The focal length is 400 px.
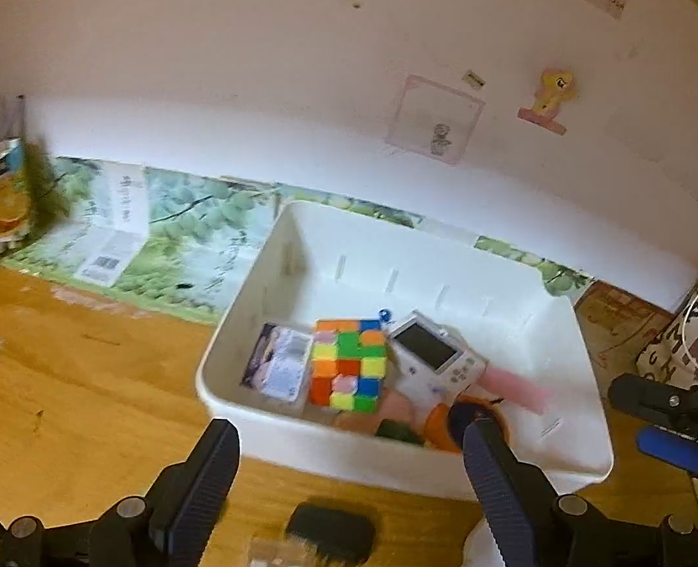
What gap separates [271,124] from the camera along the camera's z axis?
35.5 centimetres

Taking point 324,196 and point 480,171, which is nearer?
point 480,171

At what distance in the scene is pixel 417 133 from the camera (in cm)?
34.5

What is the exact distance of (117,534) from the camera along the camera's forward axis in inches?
2.30

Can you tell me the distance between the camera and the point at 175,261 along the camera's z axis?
0.43 meters

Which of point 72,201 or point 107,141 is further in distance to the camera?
point 72,201

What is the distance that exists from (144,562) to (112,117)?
436 millimetres

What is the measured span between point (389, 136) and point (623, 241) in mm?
284

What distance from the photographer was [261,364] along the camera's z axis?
0.31m

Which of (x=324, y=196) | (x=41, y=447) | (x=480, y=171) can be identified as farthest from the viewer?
(x=324, y=196)

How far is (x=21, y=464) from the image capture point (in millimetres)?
218

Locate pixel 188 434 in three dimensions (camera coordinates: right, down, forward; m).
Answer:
(-0.129, 0.118, 0.285)

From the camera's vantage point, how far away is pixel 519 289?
1.399 feet

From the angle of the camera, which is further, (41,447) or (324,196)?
(324,196)

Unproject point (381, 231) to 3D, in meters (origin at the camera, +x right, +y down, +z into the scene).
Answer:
(0.033, -0.053, 0.411)

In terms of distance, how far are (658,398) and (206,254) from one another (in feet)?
1.45

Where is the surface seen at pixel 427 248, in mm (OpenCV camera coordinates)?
(82, -37, 414)

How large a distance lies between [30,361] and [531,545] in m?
0.41

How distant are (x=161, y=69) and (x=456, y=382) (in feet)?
1.30

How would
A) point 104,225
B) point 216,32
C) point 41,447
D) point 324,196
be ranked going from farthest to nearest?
point 104,225, point 324,196, point 216,32, point 41,447

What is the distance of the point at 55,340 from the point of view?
0.31 m

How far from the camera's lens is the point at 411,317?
1.209ft

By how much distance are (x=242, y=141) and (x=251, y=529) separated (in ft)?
1.11
